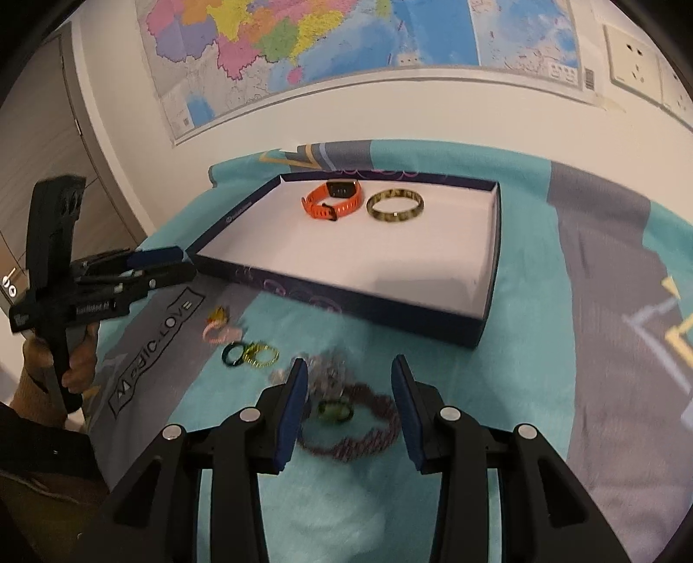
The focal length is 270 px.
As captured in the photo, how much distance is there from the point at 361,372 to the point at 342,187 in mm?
227

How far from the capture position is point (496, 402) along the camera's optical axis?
0.405 feet

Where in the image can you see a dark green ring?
[234, 353]

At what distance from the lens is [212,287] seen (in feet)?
0.821

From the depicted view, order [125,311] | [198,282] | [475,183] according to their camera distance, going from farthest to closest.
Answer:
[198,282] → [475,183] → [125,311]

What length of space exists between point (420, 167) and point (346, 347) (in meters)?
0.279

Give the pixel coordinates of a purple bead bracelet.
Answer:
[359,438]

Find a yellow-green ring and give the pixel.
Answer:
[259, 354]

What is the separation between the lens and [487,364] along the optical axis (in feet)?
0.460

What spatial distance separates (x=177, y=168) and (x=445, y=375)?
0.905 m

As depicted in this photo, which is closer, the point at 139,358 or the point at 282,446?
the point at 282,446

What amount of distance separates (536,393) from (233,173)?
0.626 meters

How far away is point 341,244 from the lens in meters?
0.247

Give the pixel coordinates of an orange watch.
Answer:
(331, 199)

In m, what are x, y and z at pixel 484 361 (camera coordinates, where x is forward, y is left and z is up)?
(0.142, -0.082, -0.037)

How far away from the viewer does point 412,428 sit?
0.079m

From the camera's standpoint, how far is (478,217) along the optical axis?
235 millimetres

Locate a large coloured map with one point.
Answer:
(346,39)

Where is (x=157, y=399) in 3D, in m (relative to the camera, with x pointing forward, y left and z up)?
(0.168, 0.159, -0.084)

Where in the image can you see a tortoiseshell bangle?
(395, 207)

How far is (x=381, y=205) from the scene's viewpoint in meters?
0.280

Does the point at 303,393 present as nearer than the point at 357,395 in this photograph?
Yes

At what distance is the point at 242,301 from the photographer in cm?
22.6
